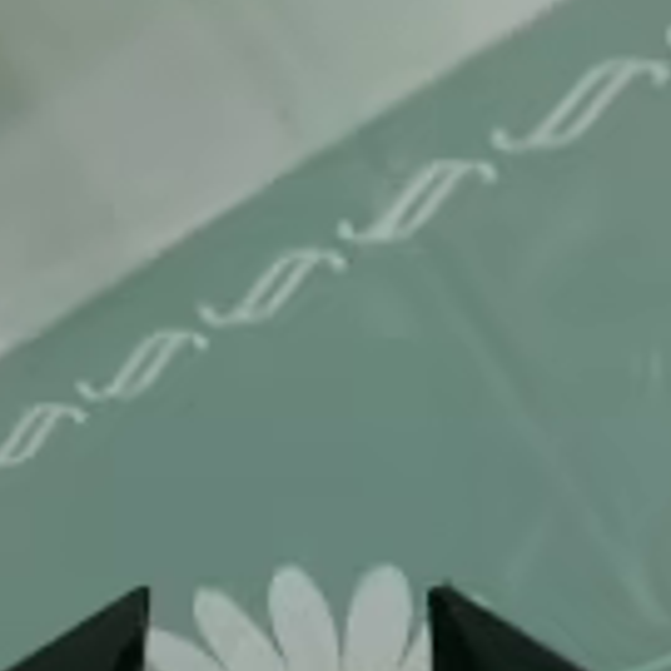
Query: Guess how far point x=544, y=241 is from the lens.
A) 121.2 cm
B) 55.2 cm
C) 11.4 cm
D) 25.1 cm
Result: D) 25.1 cm
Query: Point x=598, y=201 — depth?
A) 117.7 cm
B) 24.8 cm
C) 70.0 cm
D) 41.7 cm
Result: B) 24.8 cm
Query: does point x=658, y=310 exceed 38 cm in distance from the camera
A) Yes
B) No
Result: B) No
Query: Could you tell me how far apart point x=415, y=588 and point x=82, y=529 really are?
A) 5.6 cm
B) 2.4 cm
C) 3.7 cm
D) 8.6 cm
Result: D) 8.6 cm
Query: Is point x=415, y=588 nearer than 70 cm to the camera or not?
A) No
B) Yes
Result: B) Yes
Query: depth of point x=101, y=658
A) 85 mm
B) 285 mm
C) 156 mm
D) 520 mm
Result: C) 156 mm
